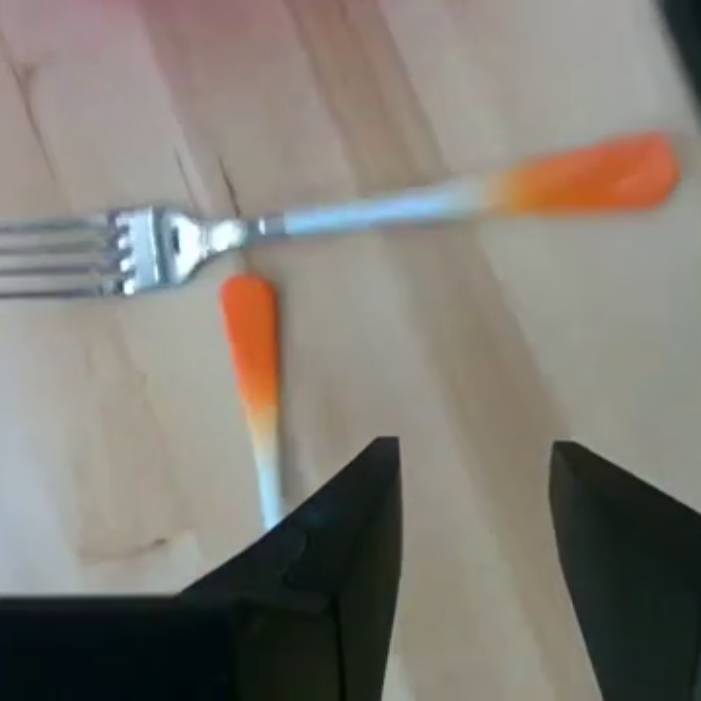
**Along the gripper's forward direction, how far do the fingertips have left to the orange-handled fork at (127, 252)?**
Along the gripper's pointing direction, the orange-handled fork at (127, 252) lies ahead of the fingertips by 0.099 meters.

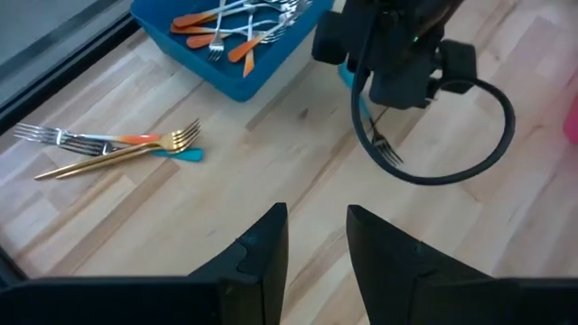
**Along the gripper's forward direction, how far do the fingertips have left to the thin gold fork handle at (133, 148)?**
Along the gripper's pointing direction, the thin gold fork handle at (133, 148) lies ahead of the fingertips by 0.262 meters.

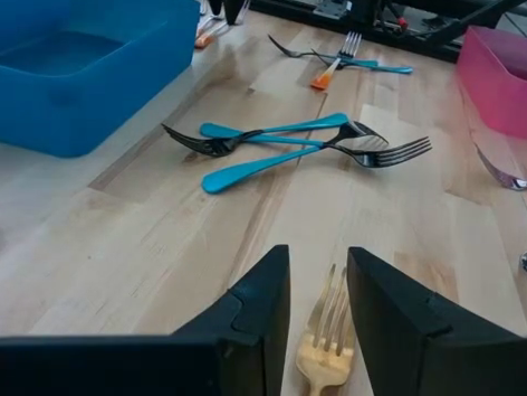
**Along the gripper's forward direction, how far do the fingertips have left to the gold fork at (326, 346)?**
Along the gripper's pointing direction, the gold fork at (326, 346) lies ahead of the fingertips by 0.056 meters.

